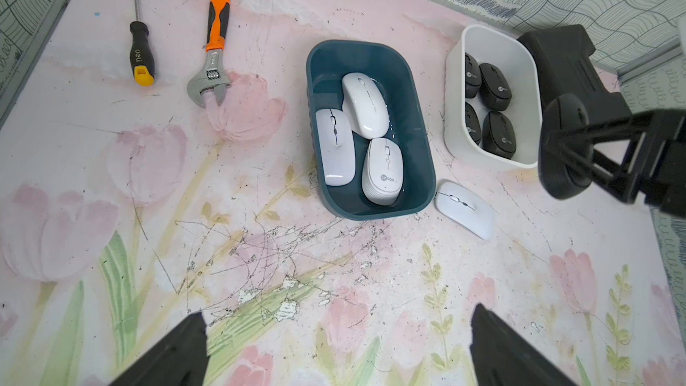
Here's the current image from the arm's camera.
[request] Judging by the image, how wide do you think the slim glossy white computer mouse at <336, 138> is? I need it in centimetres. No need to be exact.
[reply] 5 cm
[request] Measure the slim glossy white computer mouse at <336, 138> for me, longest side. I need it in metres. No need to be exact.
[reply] 0.11 m
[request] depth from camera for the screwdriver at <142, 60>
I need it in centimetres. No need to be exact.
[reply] 35 cm
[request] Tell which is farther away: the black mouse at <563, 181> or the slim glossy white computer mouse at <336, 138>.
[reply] The slim glossy white computer mouse
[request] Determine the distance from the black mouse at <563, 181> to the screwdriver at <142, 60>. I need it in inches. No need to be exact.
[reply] 19 in
